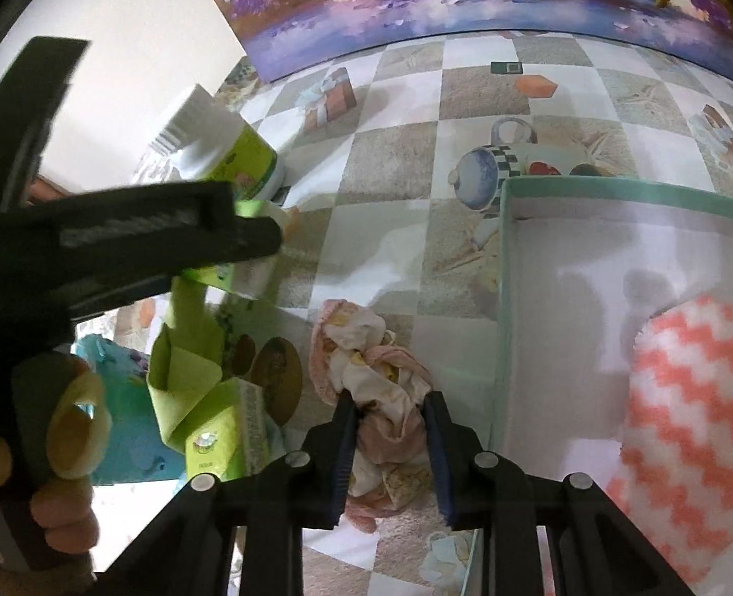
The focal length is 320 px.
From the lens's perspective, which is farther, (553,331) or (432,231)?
(432,231)

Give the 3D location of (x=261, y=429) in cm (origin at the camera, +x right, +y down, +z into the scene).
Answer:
(-5.0, 6.1, 13.4)

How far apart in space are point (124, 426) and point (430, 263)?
0.631 ft

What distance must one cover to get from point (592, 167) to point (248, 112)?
35.2 centimetres

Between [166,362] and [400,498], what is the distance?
5.36 inches

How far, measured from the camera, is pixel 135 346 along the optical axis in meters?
0.252

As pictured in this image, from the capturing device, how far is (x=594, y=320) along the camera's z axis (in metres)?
0.111

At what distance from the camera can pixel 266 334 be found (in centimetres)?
18.6

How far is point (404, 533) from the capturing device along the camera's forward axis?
4.61 inches

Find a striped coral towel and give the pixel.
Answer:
[711, 417]

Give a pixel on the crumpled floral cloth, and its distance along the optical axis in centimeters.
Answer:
[369,360], 12.7 centimeters

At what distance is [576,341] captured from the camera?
0.112m

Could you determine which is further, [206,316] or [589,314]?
[206,316]

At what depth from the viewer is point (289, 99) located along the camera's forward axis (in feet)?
0.921

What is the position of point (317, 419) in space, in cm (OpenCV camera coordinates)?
(-2.6, 6.3, 15.4)

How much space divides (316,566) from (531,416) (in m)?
0.140

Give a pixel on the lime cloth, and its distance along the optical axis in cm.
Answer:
(186, 360), 14.5 cm

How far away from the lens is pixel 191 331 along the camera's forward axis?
0.171 meters

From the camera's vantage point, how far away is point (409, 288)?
15.7cm

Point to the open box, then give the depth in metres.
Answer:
(505,241), 0.116 metres

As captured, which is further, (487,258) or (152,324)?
(152,324)
